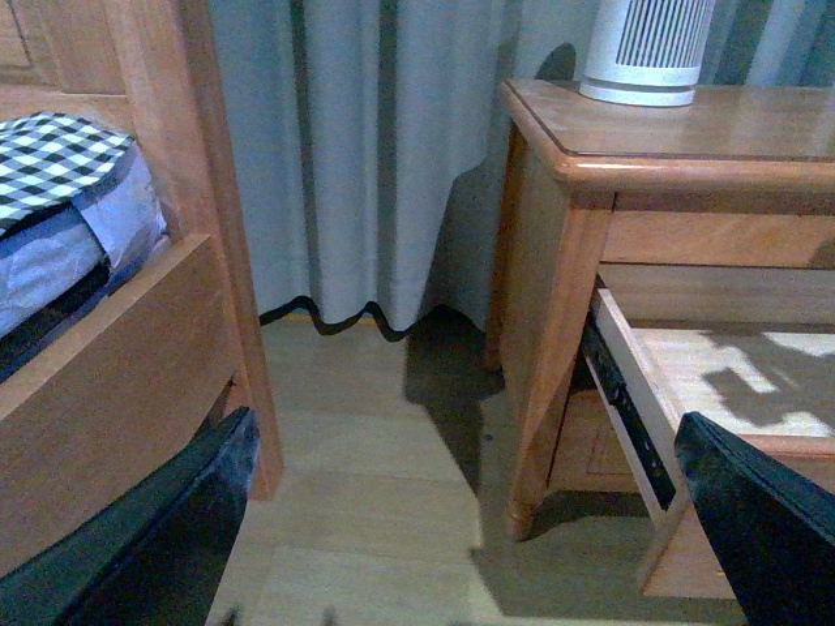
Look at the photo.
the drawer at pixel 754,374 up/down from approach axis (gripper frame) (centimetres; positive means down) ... 18.5
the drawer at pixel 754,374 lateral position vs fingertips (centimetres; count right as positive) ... 27.3
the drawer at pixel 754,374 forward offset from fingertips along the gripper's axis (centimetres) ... 27.2
